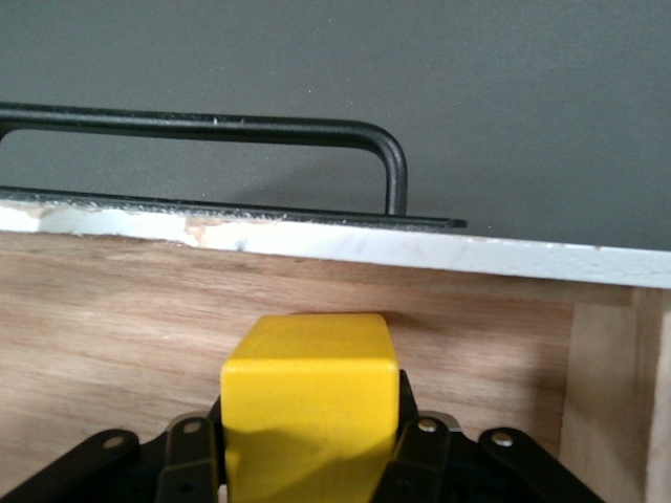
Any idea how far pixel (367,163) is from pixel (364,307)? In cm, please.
~14.4 cm
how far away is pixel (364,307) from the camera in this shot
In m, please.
The camera is 0.160 m from pixel (364,307).
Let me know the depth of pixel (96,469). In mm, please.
It's about 97 mm away.
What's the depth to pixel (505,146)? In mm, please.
Roughly 271 mm.
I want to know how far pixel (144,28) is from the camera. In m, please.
Looks like 0.281 m.
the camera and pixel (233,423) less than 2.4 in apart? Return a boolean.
false
